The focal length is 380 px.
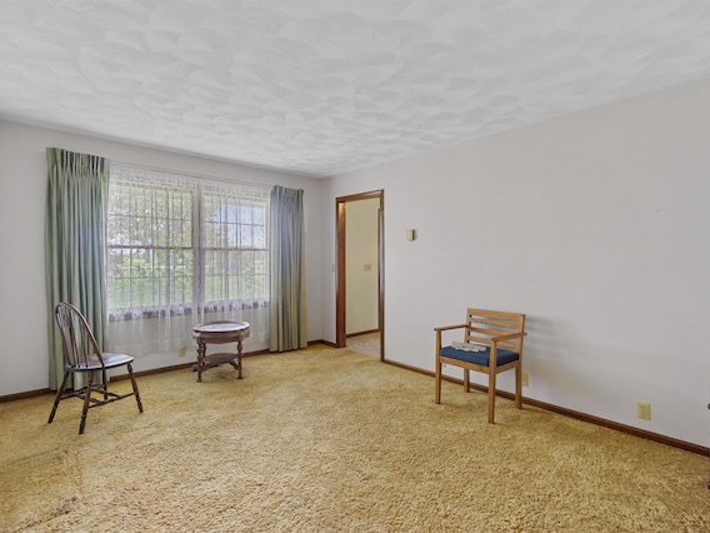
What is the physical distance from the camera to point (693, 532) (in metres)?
1.79

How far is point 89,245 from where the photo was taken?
141 inches

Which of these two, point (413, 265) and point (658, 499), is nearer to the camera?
point (658, 499)

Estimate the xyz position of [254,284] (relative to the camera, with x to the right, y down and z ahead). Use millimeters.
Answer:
(-1321, 237, 4935)

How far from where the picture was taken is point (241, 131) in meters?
3.52

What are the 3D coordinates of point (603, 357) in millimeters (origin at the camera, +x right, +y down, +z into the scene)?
(1908, 697, 2960)

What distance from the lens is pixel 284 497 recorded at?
201 cm

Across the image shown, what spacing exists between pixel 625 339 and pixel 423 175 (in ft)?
7.96

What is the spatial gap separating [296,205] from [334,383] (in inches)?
100

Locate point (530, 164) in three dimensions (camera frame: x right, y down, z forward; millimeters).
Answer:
(1542, -896, 3365)

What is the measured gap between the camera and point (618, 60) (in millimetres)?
2285

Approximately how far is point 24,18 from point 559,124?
3599 millimetres

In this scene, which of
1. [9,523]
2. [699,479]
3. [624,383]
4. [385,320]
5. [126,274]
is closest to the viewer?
[9,523]

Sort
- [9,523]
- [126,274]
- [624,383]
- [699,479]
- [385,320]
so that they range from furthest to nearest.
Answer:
[385,320], [126,274], [624,383], [699,479], [9,523]

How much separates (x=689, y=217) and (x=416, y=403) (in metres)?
2.40

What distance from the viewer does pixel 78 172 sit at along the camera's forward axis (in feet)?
11.7

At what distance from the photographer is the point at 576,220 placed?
3086 mm

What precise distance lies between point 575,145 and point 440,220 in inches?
55.0

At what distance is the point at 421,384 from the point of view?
3.87 metres

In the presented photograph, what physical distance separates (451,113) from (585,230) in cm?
142

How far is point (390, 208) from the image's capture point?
4.61 meters

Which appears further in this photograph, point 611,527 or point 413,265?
point 413,265
